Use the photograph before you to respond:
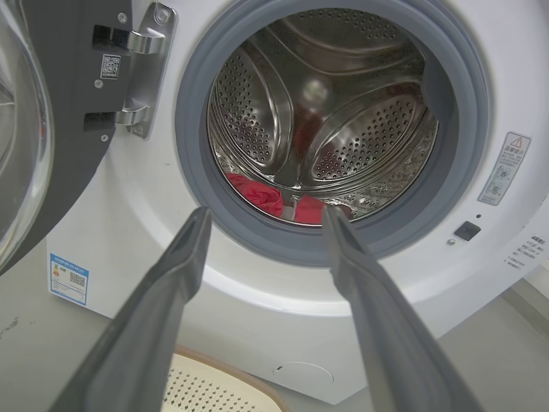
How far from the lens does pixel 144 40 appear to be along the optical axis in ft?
0.851

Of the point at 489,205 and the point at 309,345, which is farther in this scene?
the point at 309,345

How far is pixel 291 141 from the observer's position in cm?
70.5

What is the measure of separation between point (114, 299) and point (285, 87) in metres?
0.550

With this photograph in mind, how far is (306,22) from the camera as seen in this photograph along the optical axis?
55.2 centimetres

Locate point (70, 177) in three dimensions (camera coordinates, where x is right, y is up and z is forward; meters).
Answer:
(-0.203, 0.028, 0.274)

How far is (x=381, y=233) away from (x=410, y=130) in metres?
0.405

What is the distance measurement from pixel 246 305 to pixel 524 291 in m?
1.689

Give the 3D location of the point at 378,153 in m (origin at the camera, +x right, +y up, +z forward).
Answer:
(0.261, 0.133, 0.713)

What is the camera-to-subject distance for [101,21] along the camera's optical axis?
0.695 feet

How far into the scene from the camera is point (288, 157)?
733 millimetres

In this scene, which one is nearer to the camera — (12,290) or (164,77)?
(164,77)

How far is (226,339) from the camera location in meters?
0.515

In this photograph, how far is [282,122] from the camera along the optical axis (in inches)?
26.69

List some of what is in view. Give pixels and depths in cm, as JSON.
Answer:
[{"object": "clothes", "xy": [265, 197], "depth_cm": 53.0}]

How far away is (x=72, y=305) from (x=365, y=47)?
790 mm

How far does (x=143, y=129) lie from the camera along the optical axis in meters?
0.333

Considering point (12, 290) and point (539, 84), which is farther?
point (12, 290)
